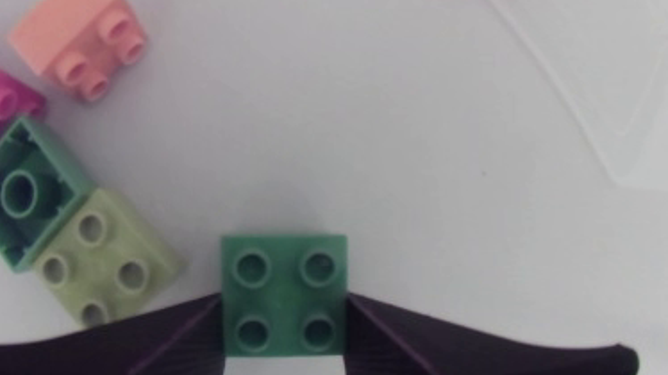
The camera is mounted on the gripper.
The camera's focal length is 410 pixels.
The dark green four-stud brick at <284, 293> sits 0.097 meters from the camera.
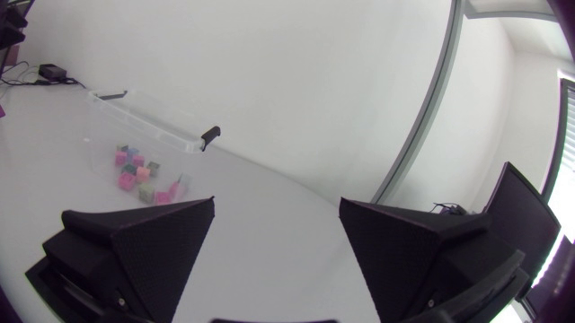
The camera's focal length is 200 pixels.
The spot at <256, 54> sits 0.715 meters from the camera.
